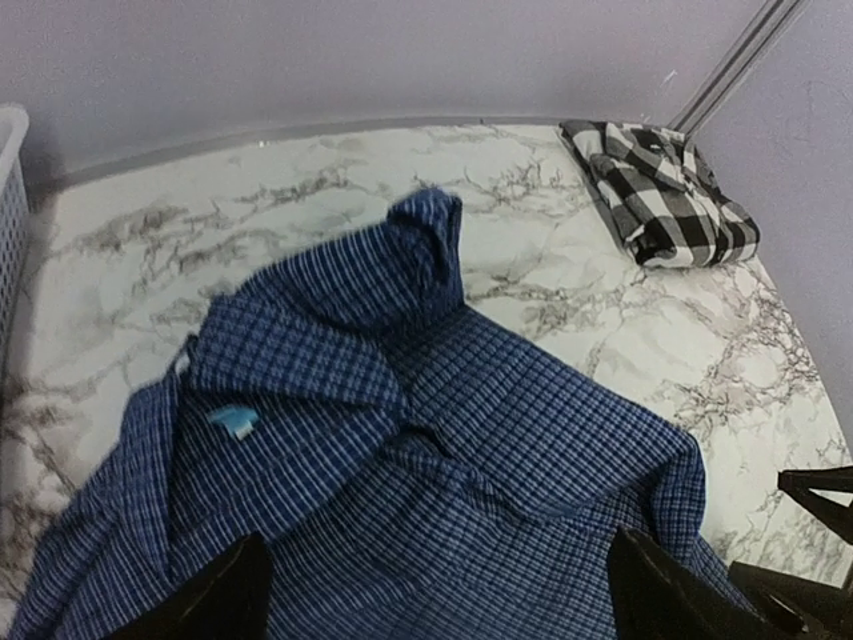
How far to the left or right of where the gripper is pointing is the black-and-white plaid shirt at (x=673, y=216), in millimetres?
Should be 246 millimetres right.
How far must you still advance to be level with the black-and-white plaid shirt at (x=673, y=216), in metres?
Approximately 0.362 metres.
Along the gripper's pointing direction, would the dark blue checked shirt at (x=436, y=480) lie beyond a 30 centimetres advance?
no
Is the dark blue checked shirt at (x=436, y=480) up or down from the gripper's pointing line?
The gripper should go down.
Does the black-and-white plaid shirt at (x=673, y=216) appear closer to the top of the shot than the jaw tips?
Yes.
